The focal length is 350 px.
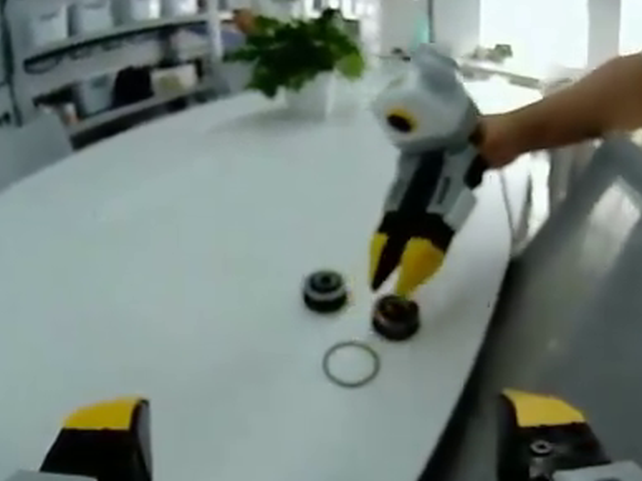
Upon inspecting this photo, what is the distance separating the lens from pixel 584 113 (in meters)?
0.268

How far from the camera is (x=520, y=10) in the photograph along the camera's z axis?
3546 mm

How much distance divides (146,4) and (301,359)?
241.7 centimetres

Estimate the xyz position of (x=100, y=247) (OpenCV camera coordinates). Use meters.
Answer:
(-0.313, 0.010, 0.430)

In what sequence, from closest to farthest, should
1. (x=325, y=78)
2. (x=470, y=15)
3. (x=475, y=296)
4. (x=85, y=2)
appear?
(x=475, y=296), (x=325, y=78), (x=85, y=2), (x=470, y=15)

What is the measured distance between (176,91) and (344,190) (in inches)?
88.97

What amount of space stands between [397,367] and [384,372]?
0.038ft

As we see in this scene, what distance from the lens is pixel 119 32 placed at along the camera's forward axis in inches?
65.46

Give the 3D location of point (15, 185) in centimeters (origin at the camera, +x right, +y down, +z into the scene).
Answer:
(-90.0, -15.9, 73.8)

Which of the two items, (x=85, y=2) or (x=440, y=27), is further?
(x=440, y=27)

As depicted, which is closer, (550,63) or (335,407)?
(335,407)

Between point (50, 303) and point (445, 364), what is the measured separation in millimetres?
435

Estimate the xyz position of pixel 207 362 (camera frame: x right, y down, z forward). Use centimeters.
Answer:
(-9.4, 10.3, 27.1)

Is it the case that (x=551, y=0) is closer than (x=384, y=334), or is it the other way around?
(x=384, y=334)

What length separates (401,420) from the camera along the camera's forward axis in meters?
0.221

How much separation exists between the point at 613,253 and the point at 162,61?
3.145 meters

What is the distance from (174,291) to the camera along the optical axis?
349mm

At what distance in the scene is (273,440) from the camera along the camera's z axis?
0.698ft

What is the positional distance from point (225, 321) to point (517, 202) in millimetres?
443

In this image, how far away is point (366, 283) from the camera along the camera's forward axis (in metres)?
0.349

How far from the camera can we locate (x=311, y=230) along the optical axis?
0.436m

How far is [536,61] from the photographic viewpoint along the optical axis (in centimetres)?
376.3

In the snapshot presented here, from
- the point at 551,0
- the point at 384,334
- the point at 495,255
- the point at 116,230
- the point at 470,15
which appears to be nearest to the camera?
the point at 384,334
